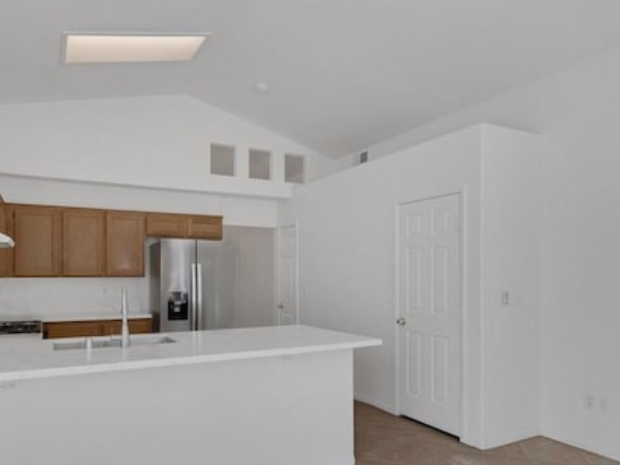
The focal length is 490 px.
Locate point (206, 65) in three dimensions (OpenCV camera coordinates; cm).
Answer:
(-99, -158, 471)

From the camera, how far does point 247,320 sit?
699cm

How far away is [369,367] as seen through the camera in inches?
194

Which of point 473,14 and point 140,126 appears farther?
point 140,126

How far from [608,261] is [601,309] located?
14.1 inches

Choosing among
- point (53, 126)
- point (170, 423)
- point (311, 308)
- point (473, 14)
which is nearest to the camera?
point (170, 423)

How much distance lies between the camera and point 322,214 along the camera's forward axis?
5.67 m

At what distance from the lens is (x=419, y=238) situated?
4.38m

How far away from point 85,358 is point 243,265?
484 cm

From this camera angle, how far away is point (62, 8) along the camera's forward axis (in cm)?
296

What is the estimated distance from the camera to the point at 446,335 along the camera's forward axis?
4.04 meters

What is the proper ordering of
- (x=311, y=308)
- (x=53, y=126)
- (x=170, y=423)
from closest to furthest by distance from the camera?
1. (x=170, y=423)
2. (x=53, y=126)
3. (x=311, y=308)

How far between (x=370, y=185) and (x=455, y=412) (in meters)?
2.22

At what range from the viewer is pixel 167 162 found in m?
5.42

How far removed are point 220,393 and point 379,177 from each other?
2727 millimetres

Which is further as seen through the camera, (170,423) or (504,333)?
(504,333)

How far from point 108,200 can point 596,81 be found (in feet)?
15.6

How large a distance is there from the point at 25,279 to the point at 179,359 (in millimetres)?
3571

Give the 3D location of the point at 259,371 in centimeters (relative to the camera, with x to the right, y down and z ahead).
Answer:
(-32, 88, 301)

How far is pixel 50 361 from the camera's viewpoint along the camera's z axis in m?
2.30

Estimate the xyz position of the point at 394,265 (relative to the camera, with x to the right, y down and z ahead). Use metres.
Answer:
(0.77, 0.32, 4.59)

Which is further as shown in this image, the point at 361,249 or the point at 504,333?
the point at 361,249

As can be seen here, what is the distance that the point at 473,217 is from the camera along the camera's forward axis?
3873 millimetres
